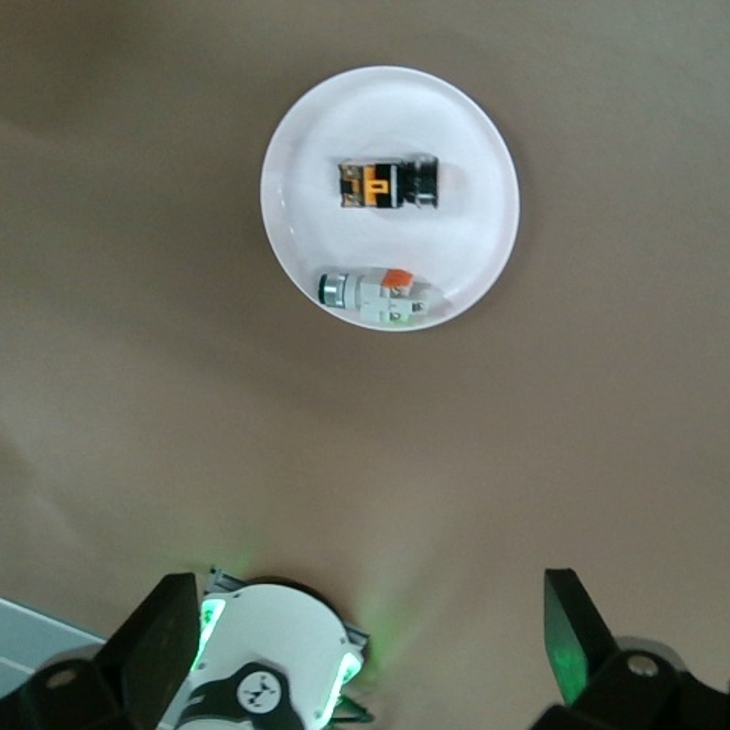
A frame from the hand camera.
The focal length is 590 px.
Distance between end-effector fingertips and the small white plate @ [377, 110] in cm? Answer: around 32.5 cm
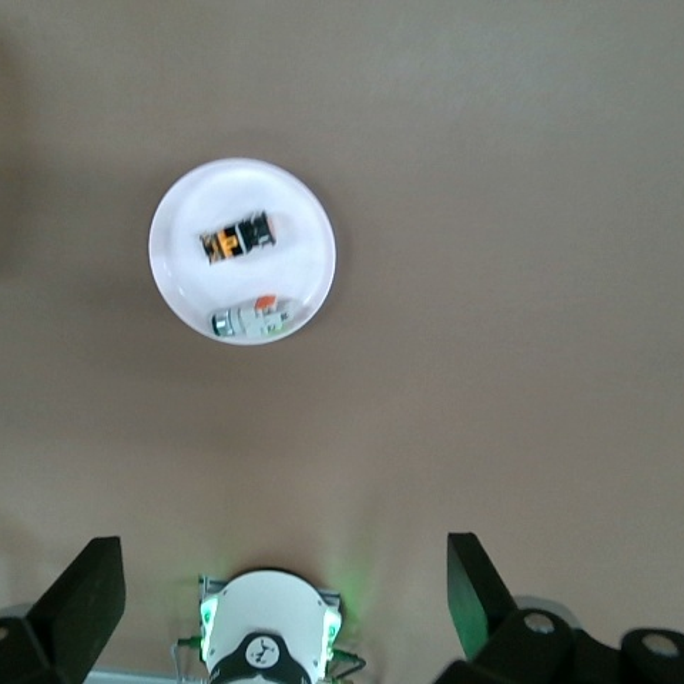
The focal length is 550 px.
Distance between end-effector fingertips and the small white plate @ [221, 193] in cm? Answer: around 42.6 cm
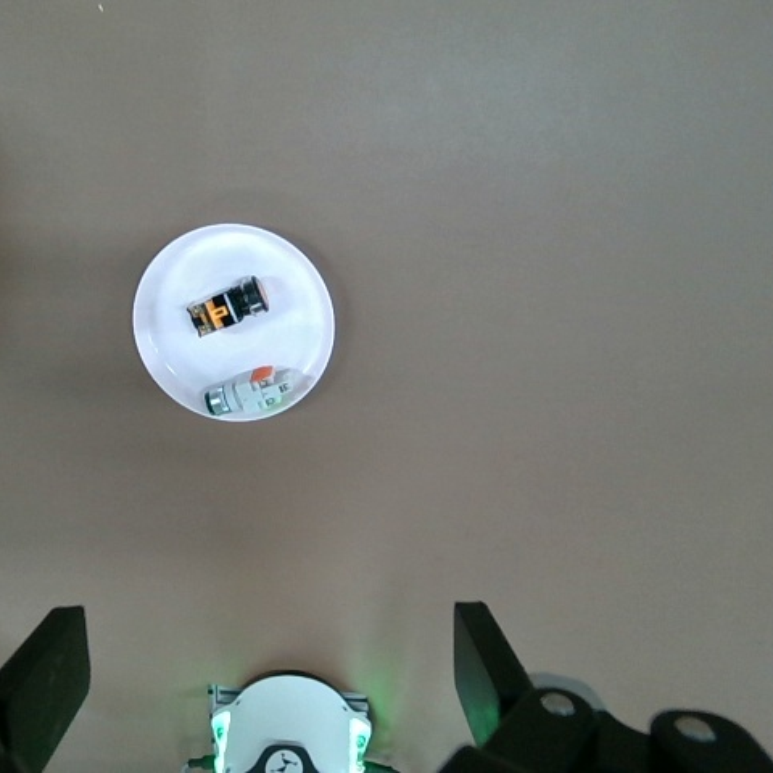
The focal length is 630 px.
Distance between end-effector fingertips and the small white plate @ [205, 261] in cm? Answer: around 43.8 cm
